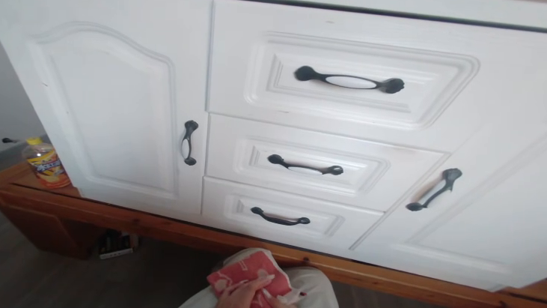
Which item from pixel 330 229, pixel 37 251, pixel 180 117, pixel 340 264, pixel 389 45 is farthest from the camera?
pixel 37 251

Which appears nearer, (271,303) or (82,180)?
(271,303)

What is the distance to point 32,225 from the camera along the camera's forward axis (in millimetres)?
787

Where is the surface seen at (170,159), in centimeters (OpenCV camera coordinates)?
(-23.2, 1.6, 49.9)

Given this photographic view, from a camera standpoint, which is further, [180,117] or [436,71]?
[180,117]

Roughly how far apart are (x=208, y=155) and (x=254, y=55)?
265 mm

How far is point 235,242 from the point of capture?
65.7 centimetres

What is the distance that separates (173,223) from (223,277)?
276 mm

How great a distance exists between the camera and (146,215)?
66.9 cm

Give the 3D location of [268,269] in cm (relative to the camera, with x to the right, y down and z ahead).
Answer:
(-1.3, 33.8, 51.9)

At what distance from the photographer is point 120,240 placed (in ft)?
3.376

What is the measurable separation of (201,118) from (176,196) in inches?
12.52

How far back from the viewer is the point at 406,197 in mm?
486

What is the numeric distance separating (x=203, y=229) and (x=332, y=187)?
1.410 ft

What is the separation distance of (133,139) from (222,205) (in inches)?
11.72

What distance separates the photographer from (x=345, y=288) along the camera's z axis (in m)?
1.105

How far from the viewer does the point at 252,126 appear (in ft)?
1.330

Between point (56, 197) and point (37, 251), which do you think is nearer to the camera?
point (56, 197)

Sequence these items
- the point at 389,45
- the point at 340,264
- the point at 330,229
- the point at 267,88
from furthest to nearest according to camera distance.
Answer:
1. the point at 340,264
2. the point at 330,229
3. the point at 267,88
4. the point at 389,45

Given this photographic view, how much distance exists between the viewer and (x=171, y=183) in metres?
0.559

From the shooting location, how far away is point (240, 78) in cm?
33.9

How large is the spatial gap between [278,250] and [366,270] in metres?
0.246

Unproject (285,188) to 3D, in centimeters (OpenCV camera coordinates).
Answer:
(2.4, 9.9, 50.7)
